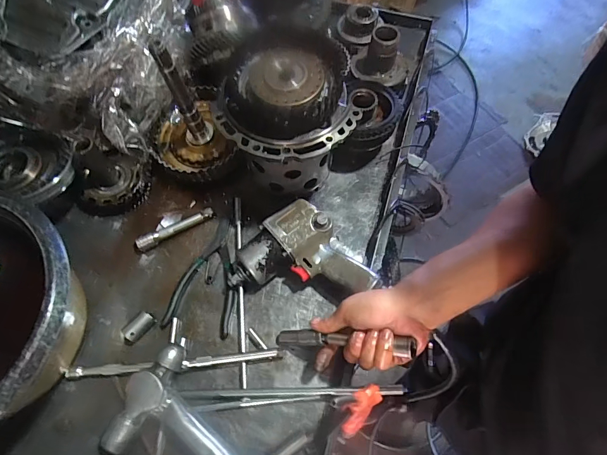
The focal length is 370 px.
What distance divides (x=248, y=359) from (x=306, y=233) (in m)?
0.188

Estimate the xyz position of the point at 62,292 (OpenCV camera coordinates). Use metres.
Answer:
(-0.267, 0.072, 0.407)

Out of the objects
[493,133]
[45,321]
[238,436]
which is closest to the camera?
[45,321]

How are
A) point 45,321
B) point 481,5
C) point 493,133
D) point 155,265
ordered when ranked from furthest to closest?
point 481,5 → point 493,133 → point 155,265 → point 45,321

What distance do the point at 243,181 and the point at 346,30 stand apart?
375mm

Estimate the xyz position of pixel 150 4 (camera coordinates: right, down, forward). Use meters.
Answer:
(-0.224, -0.328, 0.540)

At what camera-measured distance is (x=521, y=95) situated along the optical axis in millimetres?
1777

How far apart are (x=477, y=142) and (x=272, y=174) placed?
4.798ft

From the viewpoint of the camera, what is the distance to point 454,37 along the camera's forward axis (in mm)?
1811

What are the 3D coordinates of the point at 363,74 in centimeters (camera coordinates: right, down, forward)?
(10.7, -27.1, 65.3)

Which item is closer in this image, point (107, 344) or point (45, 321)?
point (45, 321)

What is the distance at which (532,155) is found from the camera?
67.44 inches

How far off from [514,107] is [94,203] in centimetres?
186.6

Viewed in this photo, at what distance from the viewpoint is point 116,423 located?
0.432m

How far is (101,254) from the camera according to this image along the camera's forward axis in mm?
579

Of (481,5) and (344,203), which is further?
(481,5)

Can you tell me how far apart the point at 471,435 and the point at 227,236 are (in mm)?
440

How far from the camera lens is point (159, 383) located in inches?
17.38

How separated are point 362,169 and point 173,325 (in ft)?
1.273

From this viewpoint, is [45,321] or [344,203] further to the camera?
[344,203]

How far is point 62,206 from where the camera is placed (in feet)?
2.009

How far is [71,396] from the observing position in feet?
1.618

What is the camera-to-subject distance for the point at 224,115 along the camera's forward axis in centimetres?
49.8
